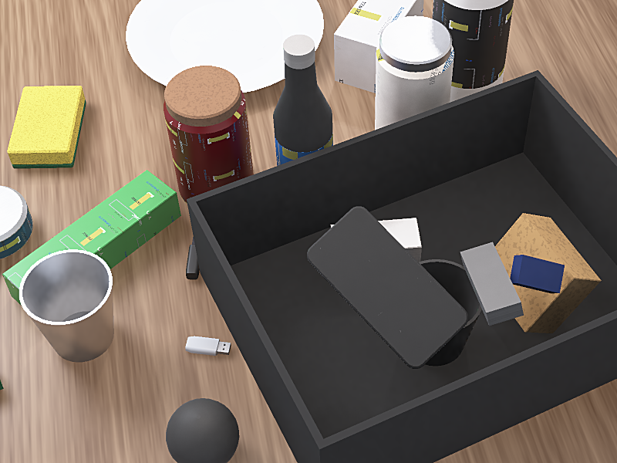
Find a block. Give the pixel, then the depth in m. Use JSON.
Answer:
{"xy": [537, 274], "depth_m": 1.003}

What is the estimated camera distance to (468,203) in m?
1.198

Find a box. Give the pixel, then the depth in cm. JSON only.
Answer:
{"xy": [365, 38], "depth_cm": 126.7}

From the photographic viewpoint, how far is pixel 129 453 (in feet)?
3.358

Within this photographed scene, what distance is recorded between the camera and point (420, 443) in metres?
0.964

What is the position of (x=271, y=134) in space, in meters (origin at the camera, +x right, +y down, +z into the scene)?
(-0.043, -0.113, 1.279)

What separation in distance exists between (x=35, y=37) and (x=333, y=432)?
2.260 feet

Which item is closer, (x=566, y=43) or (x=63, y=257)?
(x=63, y=257)

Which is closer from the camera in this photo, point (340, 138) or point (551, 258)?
point (551, 258)

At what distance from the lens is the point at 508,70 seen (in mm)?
1334

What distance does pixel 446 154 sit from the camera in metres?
1.182

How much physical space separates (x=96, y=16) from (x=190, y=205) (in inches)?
18.83

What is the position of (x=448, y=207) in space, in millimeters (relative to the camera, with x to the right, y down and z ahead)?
(153, -27, 1196)

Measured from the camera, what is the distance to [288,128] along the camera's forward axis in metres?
1.083

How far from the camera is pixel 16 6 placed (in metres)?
1.444

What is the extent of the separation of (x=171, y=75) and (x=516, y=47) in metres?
0.428

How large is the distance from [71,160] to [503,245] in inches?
19.72

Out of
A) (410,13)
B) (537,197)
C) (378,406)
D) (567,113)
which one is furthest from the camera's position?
(410,13)

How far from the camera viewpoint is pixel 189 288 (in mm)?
1142
